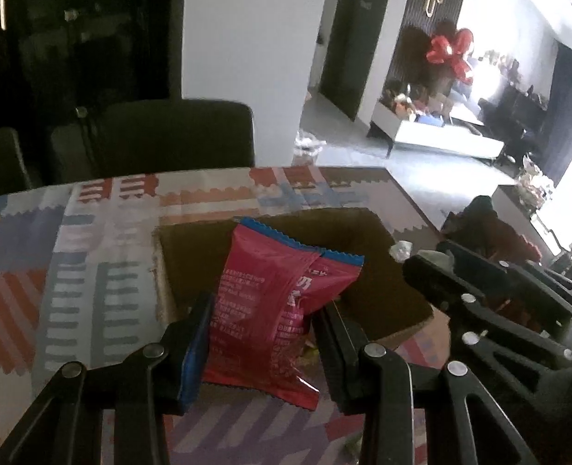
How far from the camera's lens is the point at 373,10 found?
2096 mm

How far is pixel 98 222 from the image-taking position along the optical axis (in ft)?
1.369

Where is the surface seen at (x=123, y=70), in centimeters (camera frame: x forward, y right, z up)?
(98.9, -72.7, 74.2)

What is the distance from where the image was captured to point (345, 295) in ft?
1.273

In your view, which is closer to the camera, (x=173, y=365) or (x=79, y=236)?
(x=173, y=365)

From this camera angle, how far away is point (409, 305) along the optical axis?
26.9 cm

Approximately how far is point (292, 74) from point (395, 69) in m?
1.478

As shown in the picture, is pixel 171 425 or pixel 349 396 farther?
pixel 171 425

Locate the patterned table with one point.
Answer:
(12, 281)

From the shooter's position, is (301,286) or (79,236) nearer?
(301,286)

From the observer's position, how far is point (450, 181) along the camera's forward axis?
232.2 cm

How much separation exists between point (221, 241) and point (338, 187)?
0.388 m

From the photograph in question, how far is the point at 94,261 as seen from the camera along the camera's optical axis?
0.365 m

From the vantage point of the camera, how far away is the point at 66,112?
3.306 feet

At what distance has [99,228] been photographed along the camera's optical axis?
1.340ft

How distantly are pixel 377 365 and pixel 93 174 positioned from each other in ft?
5.669

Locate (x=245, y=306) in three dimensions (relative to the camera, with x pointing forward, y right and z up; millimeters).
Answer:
(98, -14, -26)

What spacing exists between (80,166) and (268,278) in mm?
1669
